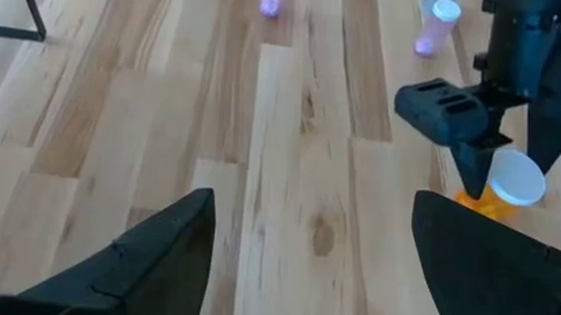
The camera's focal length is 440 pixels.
- Calculate the distance from the surface at <228, 101> to the surface at <163, 125>. Report lengths in mm. No need to be exact. Reply in plain English.
- A straight line from the surface at <228, 101> to the surface at <163, 125> would be 64 millimetres long.
- Checking: how far is the surface at <381, 211> from my camera right now? Report lengths in mm. No need to be exact. Reply in plain English.
- Relative to the camera, the surface at <381, 211> sits at a depth of 377 millimetres.
- The surface at <228, 101> — depth? Report lengths in mm. No need to be exact. Reply in plain English.
- The surface at <228, 101> appears at a camera distance of 407 millimetres.
- farther from camera: the surface at <163, 125> or the surface at <465, 7>? Reply in plain English.
- Between the surface at <163, 125> and the surface at <465, 7>, the more distant from the lens is the surface at <465, 7>.
- how far away is the surface at <474, 215> from the camera in this shot
Report lengths in mm. No need to be exact. Reply in plain English.
- In camera coordinates, the surface at <474, 215> has a depth of 91 millimetres.
- So how far away from us is the surface at <86, 158> in this picture? Report lengths in mm. No need to be exact. Reply in plain English.
- From where the picture was taken, the surface at <86, 158> is about 358 millimetres away.
- What's the camera's distance to the surface at <34, 141>? Report lengths in mm. No need to be exact. Reply in plain English.
- The estimated depth of the surface at <34, 141> from the camera is 358 millimetres.
